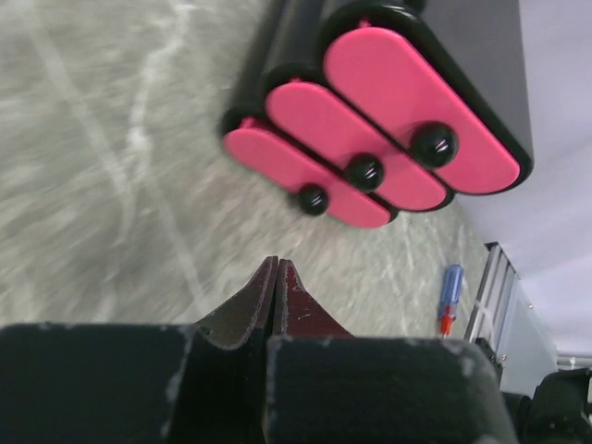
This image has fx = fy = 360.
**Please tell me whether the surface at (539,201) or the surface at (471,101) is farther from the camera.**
The surface at (539,201).

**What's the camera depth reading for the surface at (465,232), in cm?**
56.5 centimetres.

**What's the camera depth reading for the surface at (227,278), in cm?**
28.8 centimetres.

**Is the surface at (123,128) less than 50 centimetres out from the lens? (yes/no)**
Yes.

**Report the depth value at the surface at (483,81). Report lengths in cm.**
22.4 centimetres.

